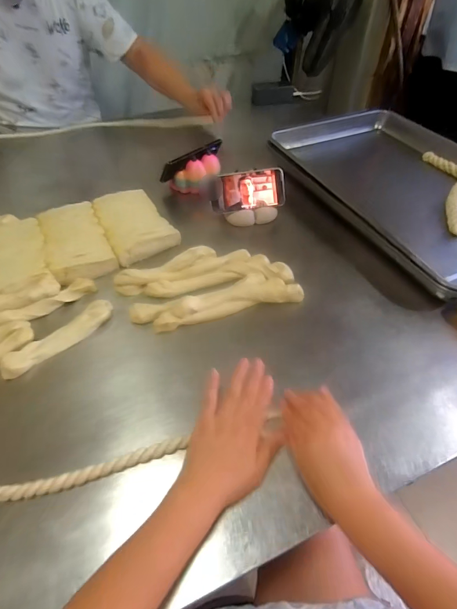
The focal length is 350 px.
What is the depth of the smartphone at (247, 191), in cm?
70.5
